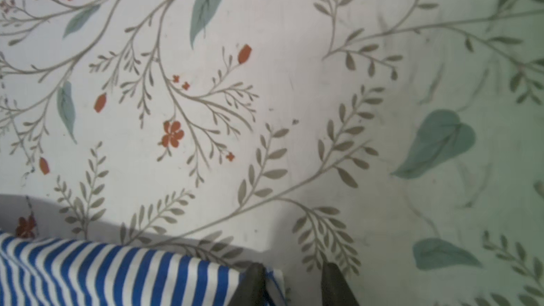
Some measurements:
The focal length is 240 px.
> Determine how far the end effector tips are from the striped cloth located at column 86, row 285. [millimeters] Answer in a sentence.
Distance from the claw tips to the striped cloth located at column 86, row 285 is estimated at 103 mm.
